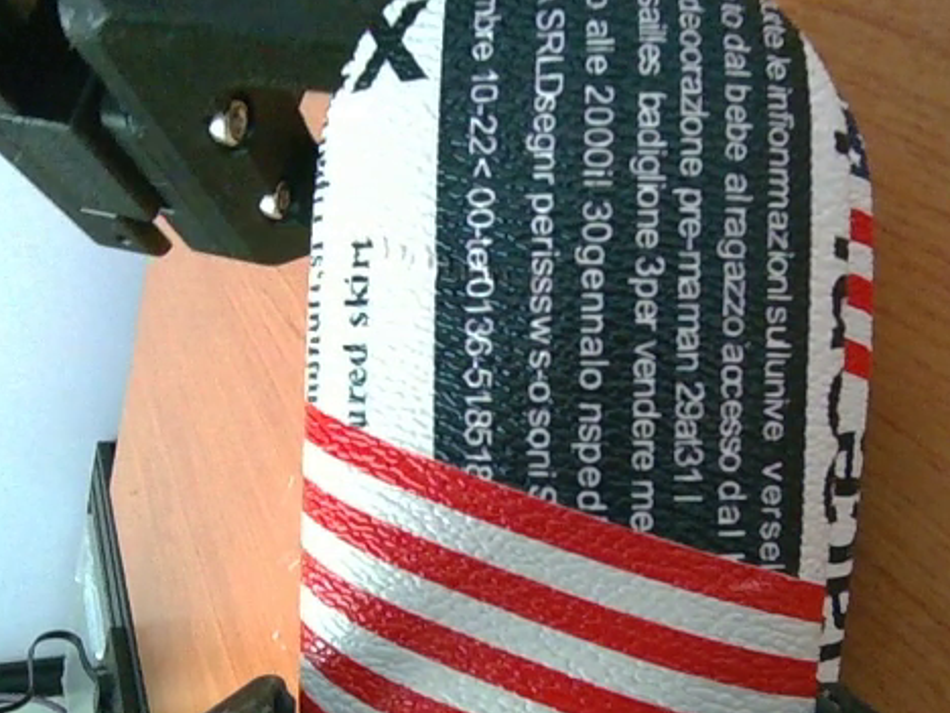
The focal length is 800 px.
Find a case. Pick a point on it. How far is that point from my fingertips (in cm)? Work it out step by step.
Where the fingertips would meet: at (551, 709), depth ≈ 9.6 cm
Case: at (561, 527), depth ≈ 7.7 cm
Ahead = object depth - fingertip depth = 7.7 - 9.6 = -1.9 cm
Right of the fingertips ≈ 0.1 cm
Down from the fingertips ≈ -2.4 cm
Total distance = √(ahead² + right² + down²) = √((-1.9)² + 0.1² + (-2.4)²) = 3.1 cm
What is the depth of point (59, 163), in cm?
13.0
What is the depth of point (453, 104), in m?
0.078
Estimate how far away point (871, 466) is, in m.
0.113
